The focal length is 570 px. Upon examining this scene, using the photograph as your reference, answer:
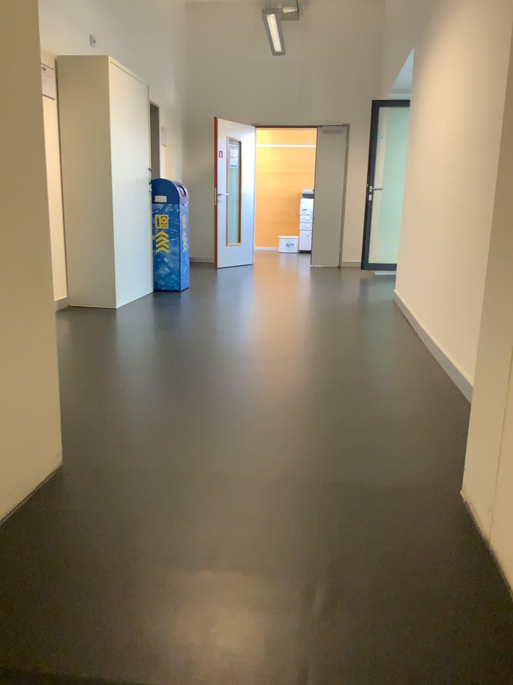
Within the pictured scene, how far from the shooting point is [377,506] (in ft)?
5.20

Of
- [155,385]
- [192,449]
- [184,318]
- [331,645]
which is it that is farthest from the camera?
[184,318]

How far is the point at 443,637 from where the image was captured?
43.1 inches

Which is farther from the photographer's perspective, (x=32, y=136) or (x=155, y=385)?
(x=155, y=385)

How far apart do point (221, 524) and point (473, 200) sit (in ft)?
6.28

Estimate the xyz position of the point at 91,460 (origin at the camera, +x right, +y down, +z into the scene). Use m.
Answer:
(-0.53, 0.40, 1.82)

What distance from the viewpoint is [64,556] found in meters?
1.31

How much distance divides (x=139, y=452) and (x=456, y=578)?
1.06 meters

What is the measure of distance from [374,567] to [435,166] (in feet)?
9.86

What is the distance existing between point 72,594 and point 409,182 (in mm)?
3623

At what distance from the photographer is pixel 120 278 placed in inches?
187

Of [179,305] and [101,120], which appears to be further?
[179,305]

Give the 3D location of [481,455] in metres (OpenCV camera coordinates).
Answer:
(0.62, 0.33, 1.55)

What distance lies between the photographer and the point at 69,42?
196 inches

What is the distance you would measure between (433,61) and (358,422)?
2.67m

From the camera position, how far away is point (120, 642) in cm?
107

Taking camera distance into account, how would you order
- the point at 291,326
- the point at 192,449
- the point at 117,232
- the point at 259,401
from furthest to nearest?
the point at 117,232
the point at 291,326
the point at 259,401
the point at 192,449

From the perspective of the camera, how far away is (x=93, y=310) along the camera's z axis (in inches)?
180

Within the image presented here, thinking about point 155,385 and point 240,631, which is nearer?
point 240,631

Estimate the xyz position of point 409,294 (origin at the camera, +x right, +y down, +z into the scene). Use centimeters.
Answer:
(112, -30, 415)

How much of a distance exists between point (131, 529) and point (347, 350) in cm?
211

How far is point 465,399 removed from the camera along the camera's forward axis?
250cm

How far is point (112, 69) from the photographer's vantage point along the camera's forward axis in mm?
4410
